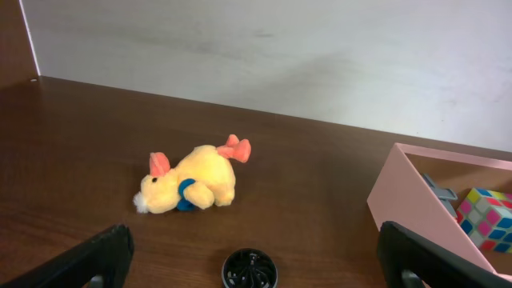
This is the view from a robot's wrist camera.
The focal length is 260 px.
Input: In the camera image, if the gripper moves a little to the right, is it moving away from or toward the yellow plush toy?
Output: Away from.
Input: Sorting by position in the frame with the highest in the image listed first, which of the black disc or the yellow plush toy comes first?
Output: The yellow plush toy.
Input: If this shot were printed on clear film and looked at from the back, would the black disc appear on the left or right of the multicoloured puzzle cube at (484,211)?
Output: Right.
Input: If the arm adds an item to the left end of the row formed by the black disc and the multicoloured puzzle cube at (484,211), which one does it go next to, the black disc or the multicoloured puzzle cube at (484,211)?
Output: The black disc.
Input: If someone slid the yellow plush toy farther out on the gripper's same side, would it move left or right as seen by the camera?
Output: Left.
